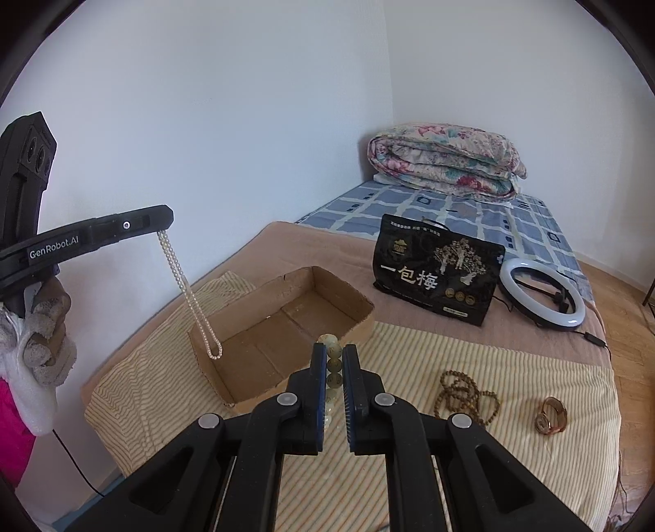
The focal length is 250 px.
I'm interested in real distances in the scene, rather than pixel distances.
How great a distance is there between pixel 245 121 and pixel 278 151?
16.0 centimetres

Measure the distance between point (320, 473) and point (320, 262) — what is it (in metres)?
0.453

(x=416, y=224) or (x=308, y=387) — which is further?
(x=416, y=224)

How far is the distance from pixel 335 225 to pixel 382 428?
0.761m

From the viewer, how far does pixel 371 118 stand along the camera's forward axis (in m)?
1.109

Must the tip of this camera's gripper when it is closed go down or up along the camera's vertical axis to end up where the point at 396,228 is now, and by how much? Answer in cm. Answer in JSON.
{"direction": "up", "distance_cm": 13.9}

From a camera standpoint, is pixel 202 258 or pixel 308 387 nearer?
pixel 308 387

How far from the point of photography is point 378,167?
1.098 m

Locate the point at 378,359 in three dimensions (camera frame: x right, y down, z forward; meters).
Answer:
(0.075, 0.115, 0.370)

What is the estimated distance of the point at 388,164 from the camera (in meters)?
1.063

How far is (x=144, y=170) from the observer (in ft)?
1.253

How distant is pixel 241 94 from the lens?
0.501m

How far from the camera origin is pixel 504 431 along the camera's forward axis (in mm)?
237

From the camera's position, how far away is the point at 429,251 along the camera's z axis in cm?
42.0

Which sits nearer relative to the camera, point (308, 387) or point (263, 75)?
point (308, 387)

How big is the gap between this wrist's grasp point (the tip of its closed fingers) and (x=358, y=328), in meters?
0.226

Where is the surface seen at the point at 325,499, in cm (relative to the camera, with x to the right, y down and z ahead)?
(-0.4, 24.9, 21.1)

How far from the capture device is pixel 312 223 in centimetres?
82.1

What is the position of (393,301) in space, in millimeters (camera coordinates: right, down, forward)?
(123, 34, 476)

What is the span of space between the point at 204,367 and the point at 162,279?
315 millimetres

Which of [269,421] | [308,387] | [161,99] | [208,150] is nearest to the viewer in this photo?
[269,421]

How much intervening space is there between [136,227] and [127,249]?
40.3 cm

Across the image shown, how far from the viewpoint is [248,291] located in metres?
0.523

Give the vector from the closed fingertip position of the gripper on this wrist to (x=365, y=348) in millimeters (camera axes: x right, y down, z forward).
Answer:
(56, 66, 259)

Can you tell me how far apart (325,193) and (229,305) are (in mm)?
720

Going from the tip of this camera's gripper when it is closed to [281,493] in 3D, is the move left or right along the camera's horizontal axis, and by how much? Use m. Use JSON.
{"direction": "left", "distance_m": 0.058}

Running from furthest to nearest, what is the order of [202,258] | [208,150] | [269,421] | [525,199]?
[525,199] → [202,258] → [208,150] → [269,421]
